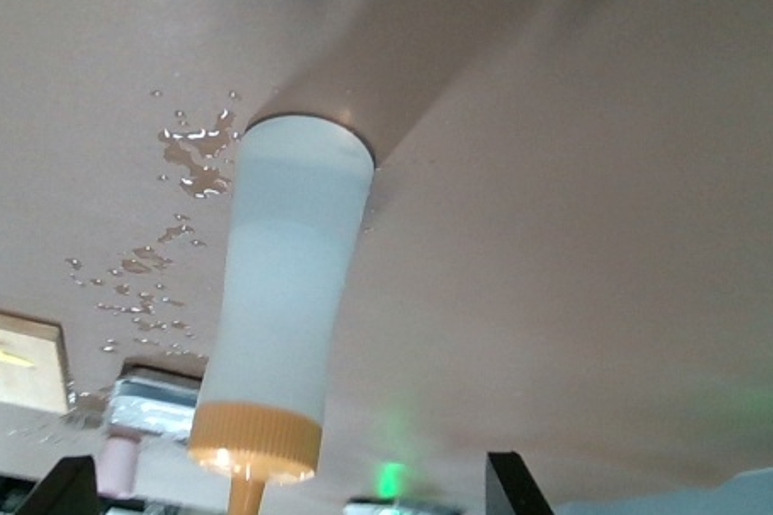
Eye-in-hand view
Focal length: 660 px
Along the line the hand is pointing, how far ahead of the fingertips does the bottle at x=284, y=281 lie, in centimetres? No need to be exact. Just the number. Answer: 12
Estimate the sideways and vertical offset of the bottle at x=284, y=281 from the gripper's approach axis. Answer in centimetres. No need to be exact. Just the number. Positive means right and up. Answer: -1, 2
